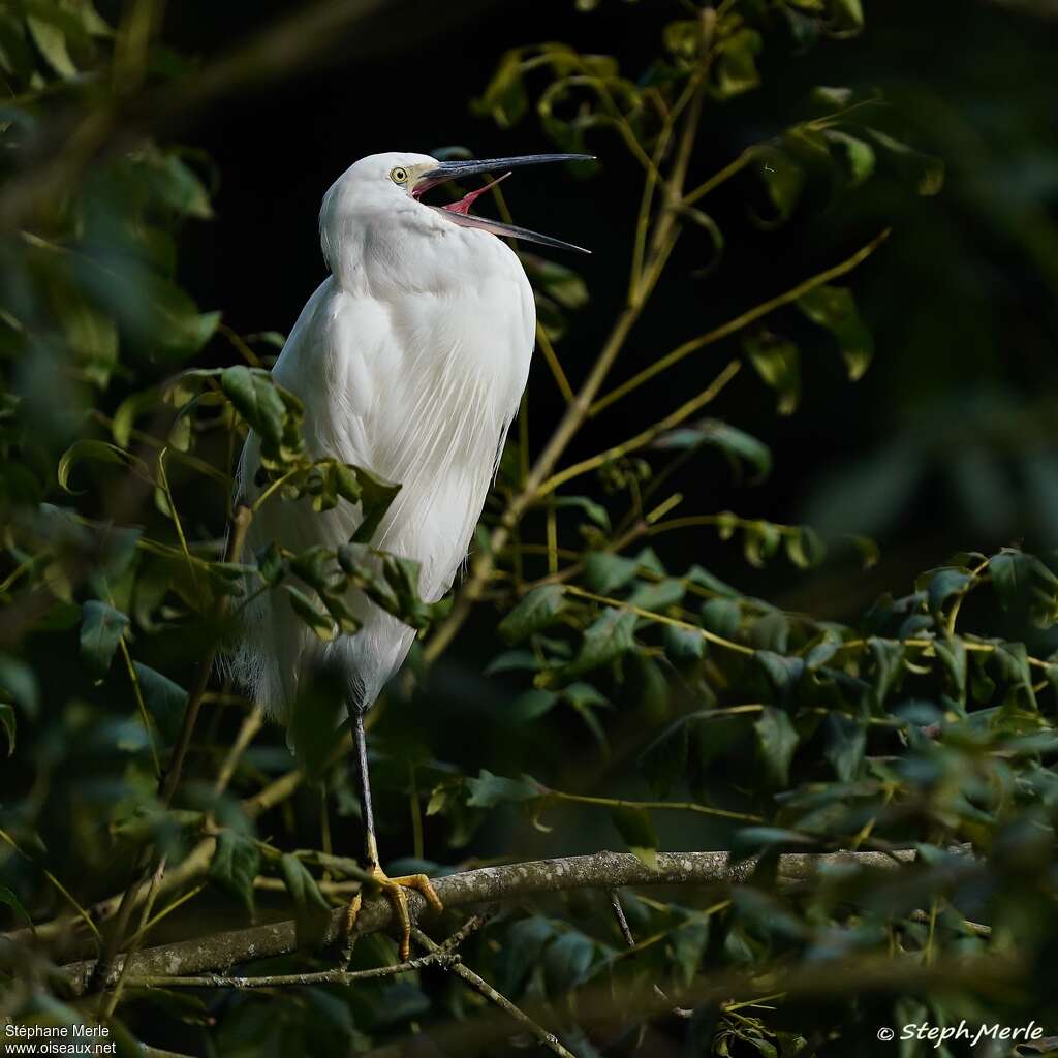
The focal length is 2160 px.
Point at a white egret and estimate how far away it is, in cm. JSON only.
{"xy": [393, 421], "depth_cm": 120.5}
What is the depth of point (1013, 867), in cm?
64.4
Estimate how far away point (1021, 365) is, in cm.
62.5
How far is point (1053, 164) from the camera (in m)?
0.63
